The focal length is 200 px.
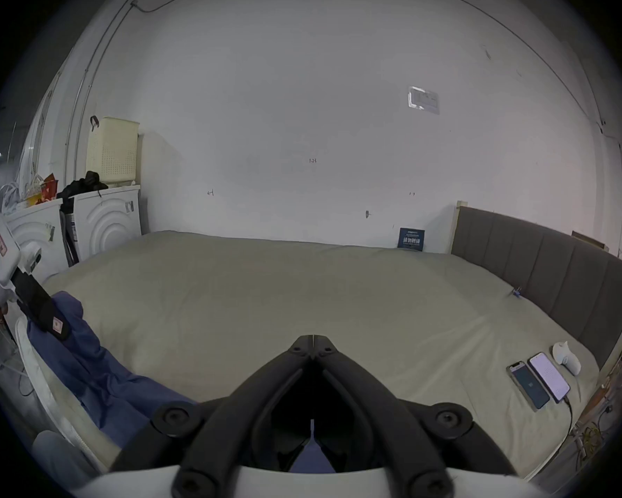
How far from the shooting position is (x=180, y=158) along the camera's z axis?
107.3 centimetres

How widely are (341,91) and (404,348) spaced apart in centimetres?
126.2

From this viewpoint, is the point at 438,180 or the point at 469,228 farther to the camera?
the point at 438,180

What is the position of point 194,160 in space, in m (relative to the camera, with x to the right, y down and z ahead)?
(-0.762, -0.575, 1.077)

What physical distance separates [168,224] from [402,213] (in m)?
1.600

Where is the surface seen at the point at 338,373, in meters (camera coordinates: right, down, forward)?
(0.011, 0.051, 0.071)

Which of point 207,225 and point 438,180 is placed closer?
point 438,180

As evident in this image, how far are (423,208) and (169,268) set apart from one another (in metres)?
1.337

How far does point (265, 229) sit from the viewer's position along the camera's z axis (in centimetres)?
117.4

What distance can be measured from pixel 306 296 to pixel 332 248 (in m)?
0.520

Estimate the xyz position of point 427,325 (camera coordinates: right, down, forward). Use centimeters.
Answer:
(29.0, 19.0, 41.6)

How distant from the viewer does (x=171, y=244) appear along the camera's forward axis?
90.2 centimetres

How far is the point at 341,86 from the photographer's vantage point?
0.904 m

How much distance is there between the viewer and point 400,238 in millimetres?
1137

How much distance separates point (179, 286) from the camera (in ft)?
1.690

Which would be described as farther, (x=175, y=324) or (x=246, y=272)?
(x=246, y=272)

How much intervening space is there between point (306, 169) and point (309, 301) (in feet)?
2.634

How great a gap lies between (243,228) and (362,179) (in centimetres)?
77.0

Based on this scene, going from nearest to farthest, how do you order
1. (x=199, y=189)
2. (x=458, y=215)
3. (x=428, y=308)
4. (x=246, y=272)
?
1. (x=428, y=308)
2. (x=246, y=272)
3. (x=458, y=215)
4. (x=199, y=189)

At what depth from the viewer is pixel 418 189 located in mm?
1047

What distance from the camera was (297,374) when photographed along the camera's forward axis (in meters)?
0.072

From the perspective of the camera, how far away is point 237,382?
0.852 feet

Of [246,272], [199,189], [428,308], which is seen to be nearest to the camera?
[428,308]
